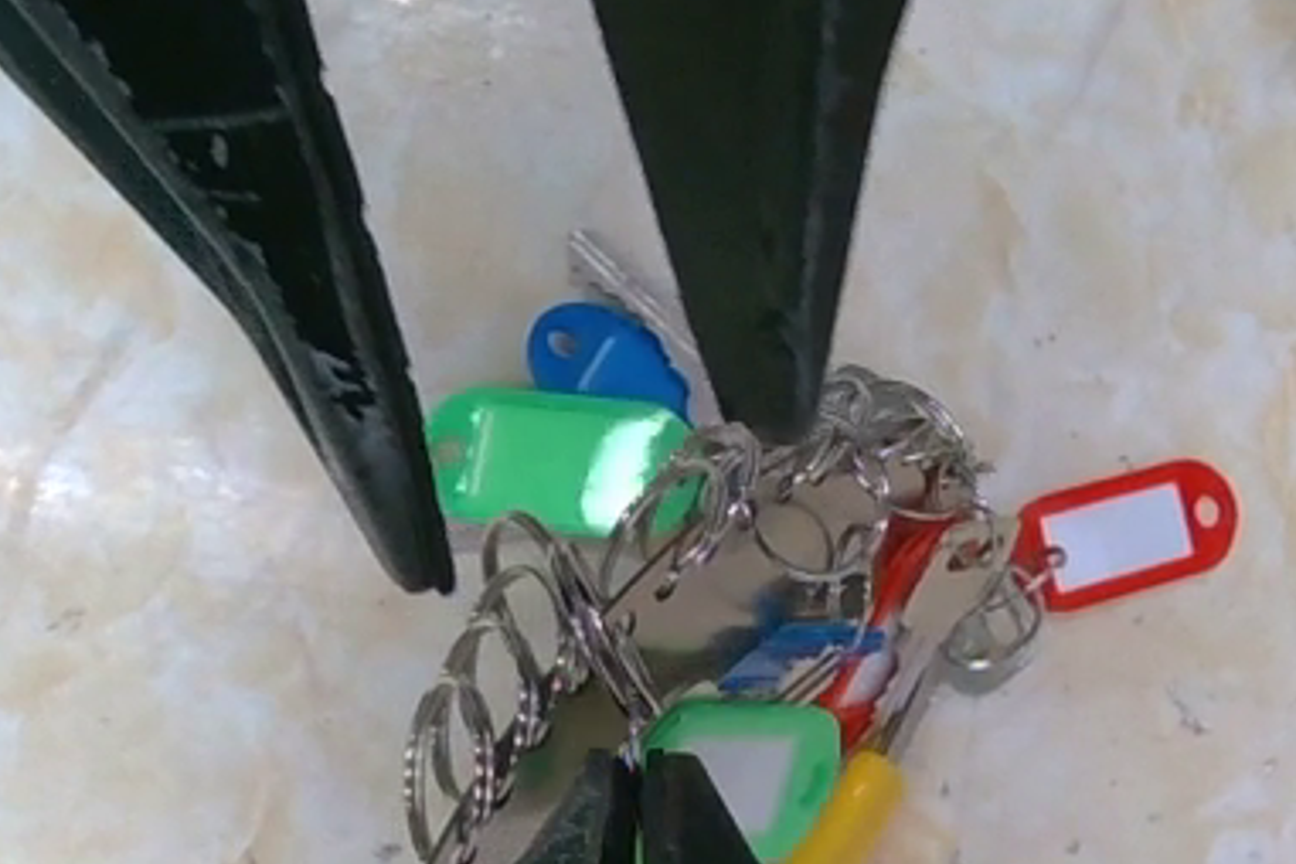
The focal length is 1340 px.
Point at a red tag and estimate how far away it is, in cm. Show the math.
Pixel: (1117, 535)
Edges: (1112, 481), (1141, 589)
Apparent size = √((1141 − 1112)² + (589 − 481)²) = 112 px
Physical size ≈ 2.1 cm
Depth = focal length × physical size / apparent size = 1340 × 2.1 / 112 = 25.1 cm
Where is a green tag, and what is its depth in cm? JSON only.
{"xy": [770, 756], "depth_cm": 17.4}
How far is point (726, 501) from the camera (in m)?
0.177
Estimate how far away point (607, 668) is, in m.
0.166
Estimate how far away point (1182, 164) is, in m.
0.253
